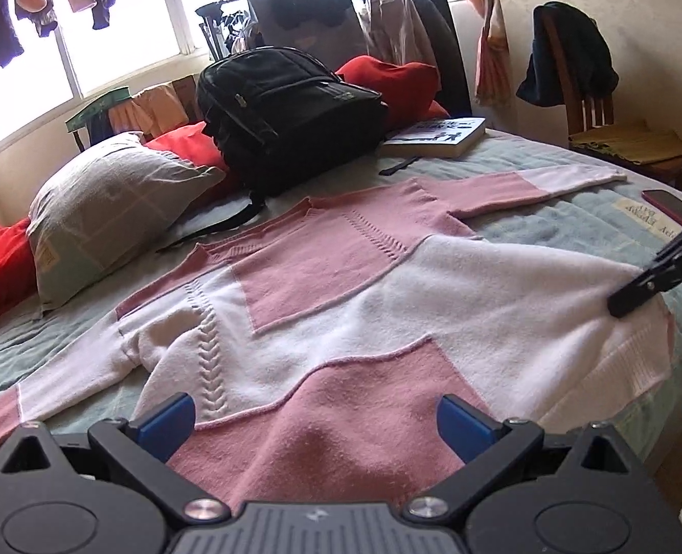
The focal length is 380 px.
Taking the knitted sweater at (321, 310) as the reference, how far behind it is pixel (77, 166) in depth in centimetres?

42.7 cm

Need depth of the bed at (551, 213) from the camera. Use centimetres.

46.5 cm

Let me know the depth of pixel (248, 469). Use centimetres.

22.7 cm

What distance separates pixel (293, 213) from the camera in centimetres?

60.3 cm

